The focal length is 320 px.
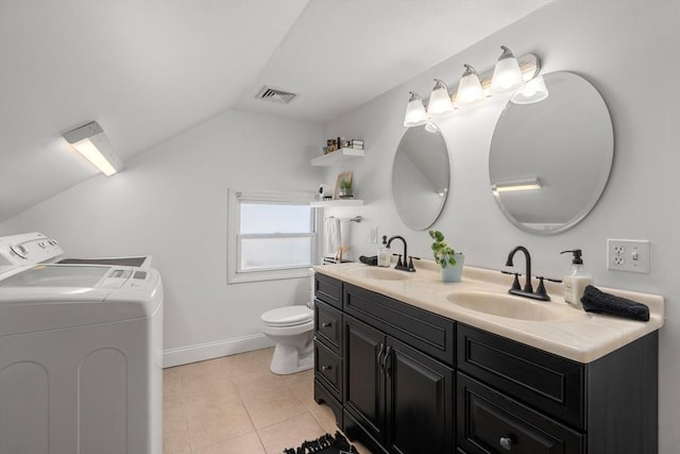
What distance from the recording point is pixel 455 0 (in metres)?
1.49

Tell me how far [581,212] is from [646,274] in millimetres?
325

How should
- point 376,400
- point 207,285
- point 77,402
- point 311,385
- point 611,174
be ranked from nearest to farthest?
point 77,402, point 611,174, point 376,400, point 311,385, point 207,285

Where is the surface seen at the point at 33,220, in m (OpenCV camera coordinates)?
(-2.26, -0.05, 2.36)

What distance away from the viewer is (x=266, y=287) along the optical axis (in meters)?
3.30

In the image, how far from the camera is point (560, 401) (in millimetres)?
914

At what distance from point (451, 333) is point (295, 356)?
1.85 metres

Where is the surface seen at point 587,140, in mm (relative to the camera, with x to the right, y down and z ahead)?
(1063, -370, 1374)

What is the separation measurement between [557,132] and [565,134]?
0.04 metres

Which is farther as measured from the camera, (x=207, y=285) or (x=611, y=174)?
(x=207, y=285)

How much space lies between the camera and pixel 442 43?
184 cm

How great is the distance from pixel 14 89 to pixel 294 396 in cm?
228

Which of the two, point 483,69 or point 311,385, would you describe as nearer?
point 483,69

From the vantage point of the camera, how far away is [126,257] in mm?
2553

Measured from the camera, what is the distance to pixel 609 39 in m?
1.30

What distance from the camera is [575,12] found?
1.40 m

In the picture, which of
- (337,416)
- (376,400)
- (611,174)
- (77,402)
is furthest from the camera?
(337,416)

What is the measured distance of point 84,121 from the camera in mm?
1411

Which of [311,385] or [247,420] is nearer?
[247,420]

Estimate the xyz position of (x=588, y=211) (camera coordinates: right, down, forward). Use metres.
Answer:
(1.07, -0.07, 1.37)

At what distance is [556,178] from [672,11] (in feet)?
2.20

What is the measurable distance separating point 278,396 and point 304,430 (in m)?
0.45

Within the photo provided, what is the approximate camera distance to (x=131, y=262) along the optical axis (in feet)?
7.67
